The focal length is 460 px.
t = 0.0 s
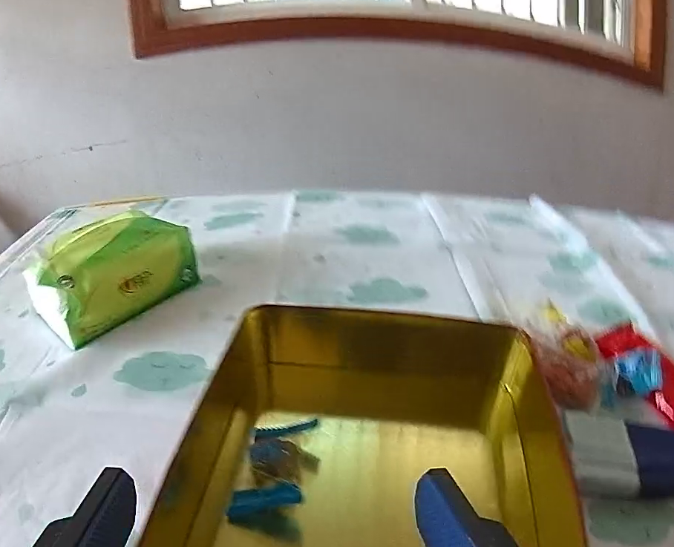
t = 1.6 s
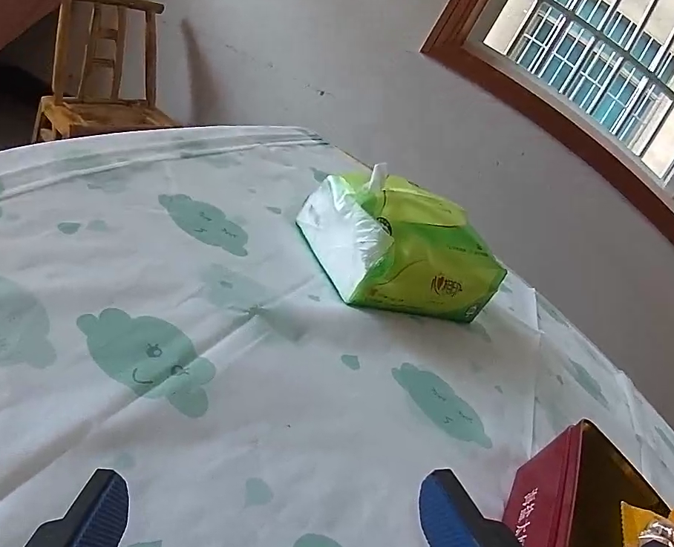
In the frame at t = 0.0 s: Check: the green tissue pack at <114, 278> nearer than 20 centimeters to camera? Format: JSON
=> {"estimate": false}
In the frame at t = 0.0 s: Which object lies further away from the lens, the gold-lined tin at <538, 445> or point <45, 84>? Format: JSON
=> {"estimate": "point <45, 84>"}
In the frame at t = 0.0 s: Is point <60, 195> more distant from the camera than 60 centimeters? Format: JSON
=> {"estimate": true}
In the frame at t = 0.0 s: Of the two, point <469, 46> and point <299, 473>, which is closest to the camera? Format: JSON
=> {"estimate": "point <299, 473>"}
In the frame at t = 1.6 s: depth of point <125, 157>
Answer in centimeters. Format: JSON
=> {"estimate_cm": 31.0}
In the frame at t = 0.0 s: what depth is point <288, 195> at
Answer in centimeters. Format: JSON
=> {"estimate_cm": 60.5}
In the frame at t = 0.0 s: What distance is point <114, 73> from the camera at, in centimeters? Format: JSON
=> {"estimate_cm": 110.9}
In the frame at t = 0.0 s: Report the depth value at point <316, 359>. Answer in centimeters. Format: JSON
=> {"estimate_cm": 29.1}
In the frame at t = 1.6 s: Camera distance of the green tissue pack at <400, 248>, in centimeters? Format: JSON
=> {"estimate_cm": 28.9}
